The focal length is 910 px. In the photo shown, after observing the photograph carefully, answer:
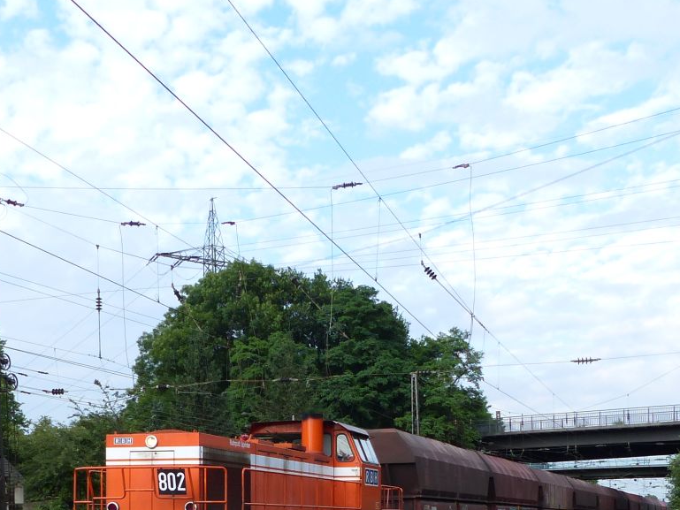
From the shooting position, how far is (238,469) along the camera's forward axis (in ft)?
48.3

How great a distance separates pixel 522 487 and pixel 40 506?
1841cm

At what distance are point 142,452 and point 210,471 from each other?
1.20 m

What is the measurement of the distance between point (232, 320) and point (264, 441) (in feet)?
125

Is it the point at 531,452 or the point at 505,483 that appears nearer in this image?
the point at 505,483

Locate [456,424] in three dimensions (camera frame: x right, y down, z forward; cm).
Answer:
(666, 971, 5155)

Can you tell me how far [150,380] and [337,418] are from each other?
14237 millimetres

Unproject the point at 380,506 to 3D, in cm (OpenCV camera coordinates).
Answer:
(87, 541, 1929)

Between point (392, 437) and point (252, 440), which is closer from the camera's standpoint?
point (252, 440)

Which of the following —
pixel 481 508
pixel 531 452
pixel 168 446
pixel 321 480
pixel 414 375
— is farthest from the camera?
pixel 531 452

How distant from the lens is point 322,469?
57.8 feet

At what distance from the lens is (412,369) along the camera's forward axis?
51.9 metres

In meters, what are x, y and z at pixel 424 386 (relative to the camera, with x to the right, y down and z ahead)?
(4.87, 7.58, 51.88)

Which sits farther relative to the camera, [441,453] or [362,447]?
[441,453]

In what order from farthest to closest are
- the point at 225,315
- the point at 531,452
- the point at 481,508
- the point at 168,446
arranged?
the point at 531,452 → the point at 225,315 → the point at 481,508 → the point at 168,446

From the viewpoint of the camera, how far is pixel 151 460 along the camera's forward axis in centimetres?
1438

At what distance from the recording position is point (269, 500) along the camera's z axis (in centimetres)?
1529

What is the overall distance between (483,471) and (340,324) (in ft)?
87.9

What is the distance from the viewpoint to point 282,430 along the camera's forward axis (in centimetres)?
1812

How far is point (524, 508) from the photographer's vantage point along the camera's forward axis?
31.5m

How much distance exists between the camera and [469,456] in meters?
26.7

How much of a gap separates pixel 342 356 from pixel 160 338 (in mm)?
12631

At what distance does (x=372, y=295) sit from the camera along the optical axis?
54773 millimetres
